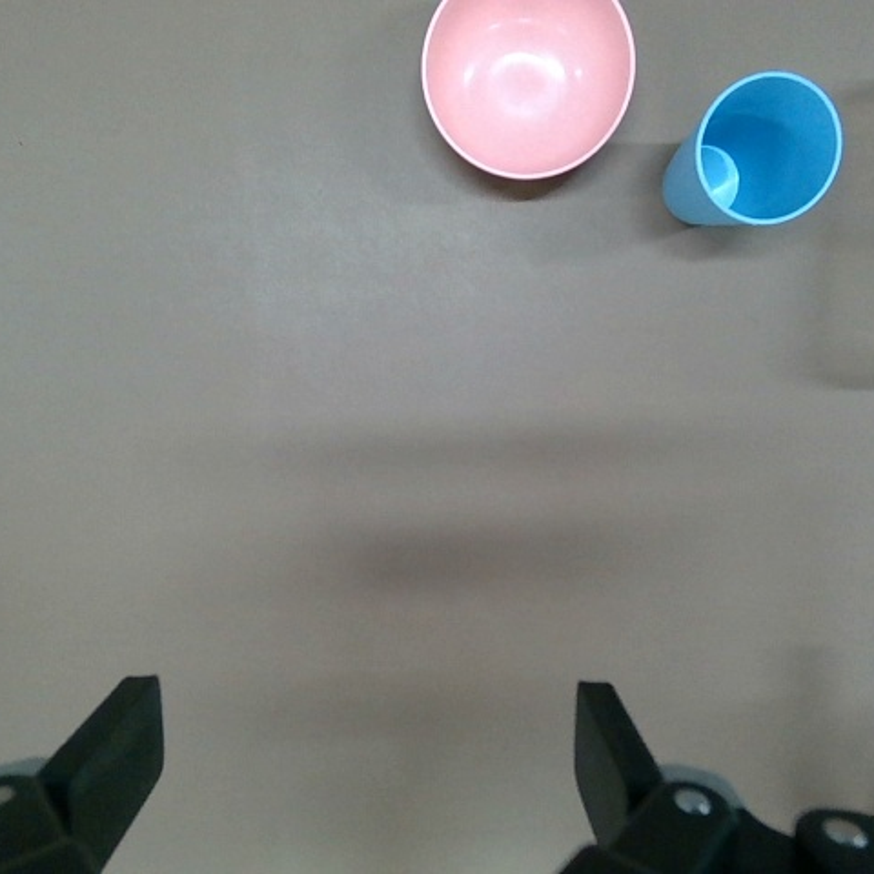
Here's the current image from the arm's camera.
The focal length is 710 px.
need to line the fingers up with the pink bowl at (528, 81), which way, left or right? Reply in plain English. To grasp the pink bowl at (528, 81), the jaws have to slide right.
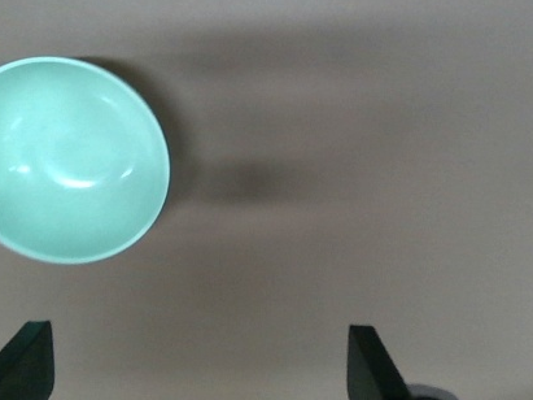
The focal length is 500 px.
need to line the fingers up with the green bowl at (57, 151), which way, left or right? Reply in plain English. To grasp the green bowl at (57, 151), the jaws have to slide left.
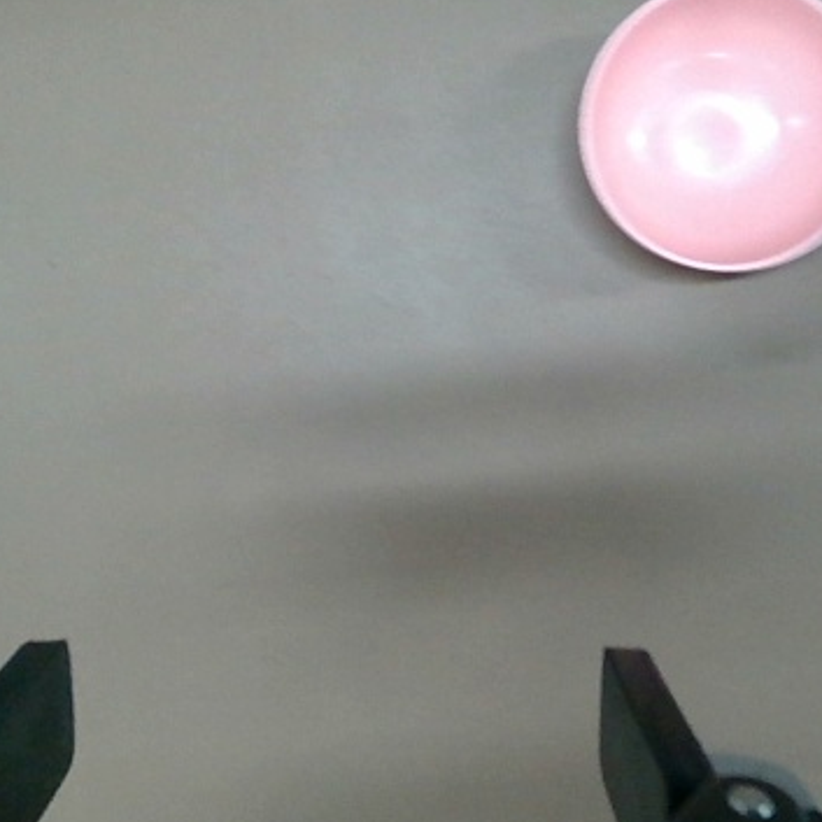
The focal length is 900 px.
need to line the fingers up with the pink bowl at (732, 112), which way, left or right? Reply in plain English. To grasp the pink bowl at (732, 112), the jaws have to slide right.
